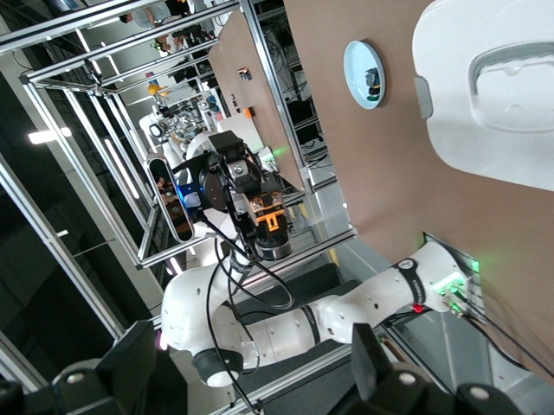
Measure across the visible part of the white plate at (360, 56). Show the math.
Physical size ~ 18.0 cm
Edge pixels: (355, 42), (374, 107)
Apparent size = sqrt((374 - 355)**2 + (107 - 42)**2) = 68 px
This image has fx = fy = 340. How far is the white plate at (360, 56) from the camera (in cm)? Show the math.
Distance = focal length * physical size / apparent size = 340 * 18.0 / 68 = 90.0 cm
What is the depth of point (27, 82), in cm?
172.8
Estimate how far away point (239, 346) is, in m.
0.717
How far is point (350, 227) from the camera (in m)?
1.618
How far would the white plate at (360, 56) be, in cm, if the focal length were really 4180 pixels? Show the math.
Distance = focal length * physical size / apparent size = 4180 * 18.0 / 68 = 1106.5 cm
